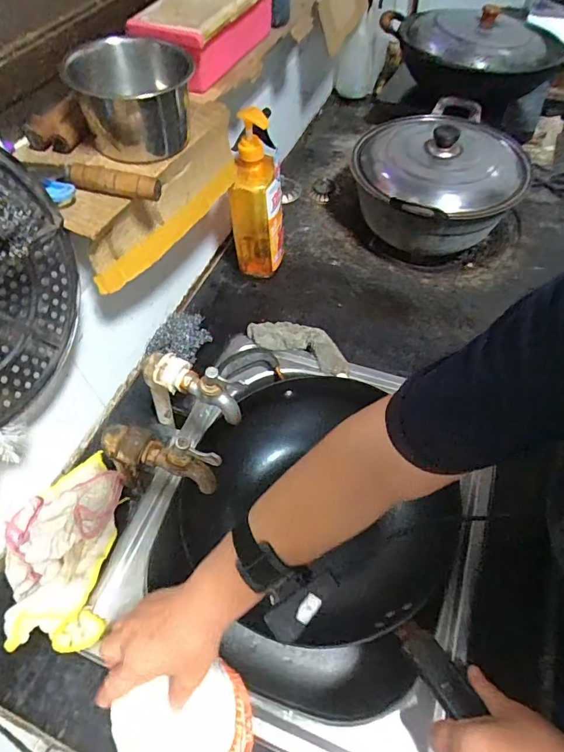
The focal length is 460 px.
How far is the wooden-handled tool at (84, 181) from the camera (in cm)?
47.4
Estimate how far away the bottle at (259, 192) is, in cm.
72.7
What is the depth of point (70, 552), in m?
0.521
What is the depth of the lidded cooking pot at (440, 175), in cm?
84.5
